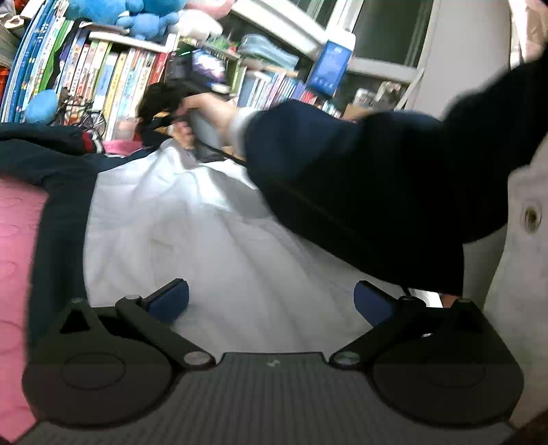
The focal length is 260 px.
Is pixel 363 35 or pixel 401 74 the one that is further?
pixel 363 35

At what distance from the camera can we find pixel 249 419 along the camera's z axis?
0.04 m

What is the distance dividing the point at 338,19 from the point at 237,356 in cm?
124.8

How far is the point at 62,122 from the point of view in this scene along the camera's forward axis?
1.189ft

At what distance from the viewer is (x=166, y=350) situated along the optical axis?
2.44 inches

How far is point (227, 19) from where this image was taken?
64.4 centimetres

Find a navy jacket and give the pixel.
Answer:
[62,178]

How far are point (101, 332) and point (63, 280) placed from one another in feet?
0.33

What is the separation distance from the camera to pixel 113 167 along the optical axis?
11.73 inches

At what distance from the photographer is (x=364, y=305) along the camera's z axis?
121 millimetres

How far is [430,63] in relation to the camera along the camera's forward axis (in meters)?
0.65

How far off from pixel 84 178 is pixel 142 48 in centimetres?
37.8

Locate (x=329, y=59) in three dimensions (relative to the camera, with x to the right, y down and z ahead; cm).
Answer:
(19.4, -56.2, 75.0)

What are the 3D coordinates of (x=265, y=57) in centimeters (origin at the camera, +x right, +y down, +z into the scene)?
(-2.5, -50.5, 67.7)

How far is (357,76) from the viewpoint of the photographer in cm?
89.3

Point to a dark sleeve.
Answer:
(360, 192)

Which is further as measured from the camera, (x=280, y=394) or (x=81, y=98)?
(x=81, y=98)

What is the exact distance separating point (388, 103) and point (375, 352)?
92.5cm

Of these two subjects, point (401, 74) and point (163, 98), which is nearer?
point (163, 98)
